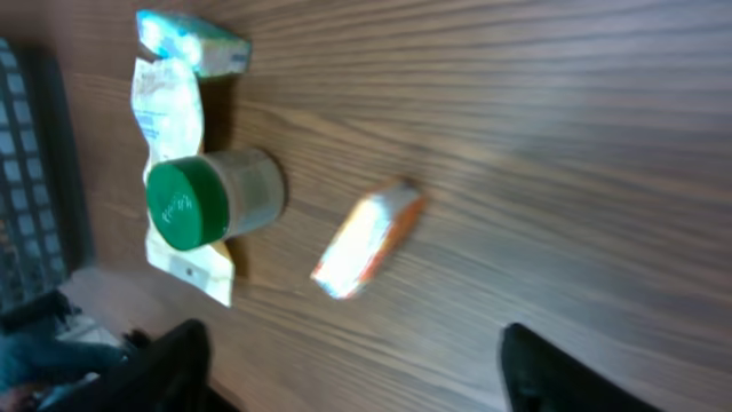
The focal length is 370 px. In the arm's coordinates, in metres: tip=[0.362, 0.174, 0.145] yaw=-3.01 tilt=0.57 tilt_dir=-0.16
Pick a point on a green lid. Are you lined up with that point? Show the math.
Green lid: pixel (187, 195)
Where the gripper would land: (497, 204)
Error right in the picture ~ -0.183 m
Error up in the picture ~ -0.002 m
Picture right, in the arm's axes = (cos(yaw), sin(yaw)) = (cos(-3.01), sin(-3.01)) = (-0.991, -0.131)
Picture up, in the arm's axes = (-sin(yaw), cos(yaw)) = (0.131, -0.991)
Move = error right * picture right + error up * picture up = -0.183 * (-0.991, -0.131) + (-0.002) * (0.131, -0.991) = (0.181, 0.026) m
New position = tip + move = (0.362, 0.174) + (0.181, 0.026) = (0.543, 0.200) m
Length of the move = sqrt(0.181**2 + 0.026**2) = 0.183 m
Lined up (within 0.02 m)? 0.183 >= 0.02, so no
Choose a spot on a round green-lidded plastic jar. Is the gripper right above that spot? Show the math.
Round green-lidded plastic jar: pixel (214, 192)
Where the gripper would land: (497, 204)
Error right in the picture ~ -0.173 m
Error up in the picture ~ -0.001 m
Picture right, in the arm's axes = (cos(yaw), sin(yaw)) = (cos(-3.01), sin(-3.01)) = (-0.991, -0.131)
Picture up, in the arm's axes = (-sin(yaw), cos(yaw)) = (0.131, -0.991)
Move = error right * picture right + error up * picture up = -0.173 * (-0.991, -0.131) + (-0.001) * (0.131, -0.991) = (0.171, 0.024) m
New position = tip + move = (0.362, 0.174) + (0.171, 0.024) = (0.533, 0.198) m
Length of the move = sqrt(0.171**2 + 0.024**2) = 0.173 m
Lined up (within 0.02 m)? 0.173 >= 0.02, so no
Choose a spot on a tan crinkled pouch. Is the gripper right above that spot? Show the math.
Tan crinkled pouch: pixel (166, 96)
Where the gripper would land: (497, 204)
Error right in the picture ~ -0.261 m
Error up in the picture ~ 0.062 m
Picture right, in the arm's axes = (cos(yaw), sin(yaw)) = (cos(-3.01), sin(-3.01)) = (-0.991, -0.131)
Picture up, in the arm's axes = (-sin(yaw), cos(yaw)) = (0.131, -0.991)
Move = error right * picture right + error up * picture up = -0.261 * (-0.991, -0.131) + 0.062 * (0.131, -0.991) = (0.267, -0.027) m
New position = tip + move = (0.362, 0.174) + (0.267, -0.027) = (0.629, 0.147) m
Length of the move = sqrt(0.267**2 + (-0.027)**2) = 0.268 m
Lined up (within 0.02 m)? 0.268 >= 0.02, so no
